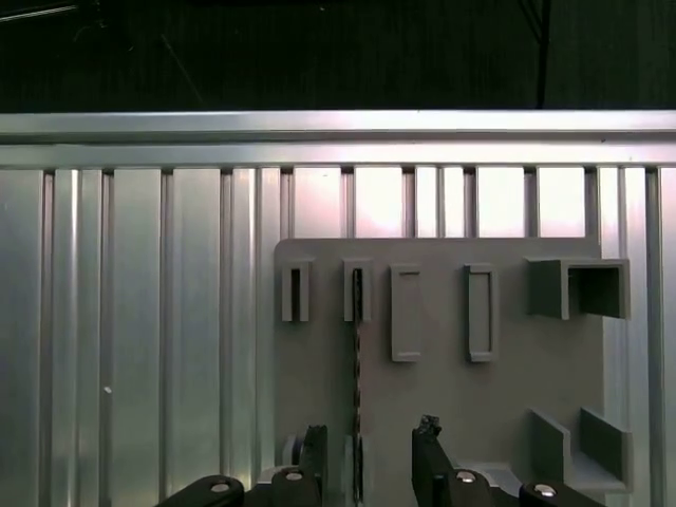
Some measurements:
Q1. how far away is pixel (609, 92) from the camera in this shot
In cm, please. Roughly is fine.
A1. 106 cm.

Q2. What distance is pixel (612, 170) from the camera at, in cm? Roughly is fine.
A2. About 27 cm.

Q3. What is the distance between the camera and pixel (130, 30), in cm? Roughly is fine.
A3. Pixel (130, 30) sits about 105 cm away.

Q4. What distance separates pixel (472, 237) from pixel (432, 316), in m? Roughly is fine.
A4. That's roughly 0.06 m.

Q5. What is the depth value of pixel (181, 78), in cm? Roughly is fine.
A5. I'd say 105 cm.

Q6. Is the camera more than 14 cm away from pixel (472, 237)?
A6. Yes

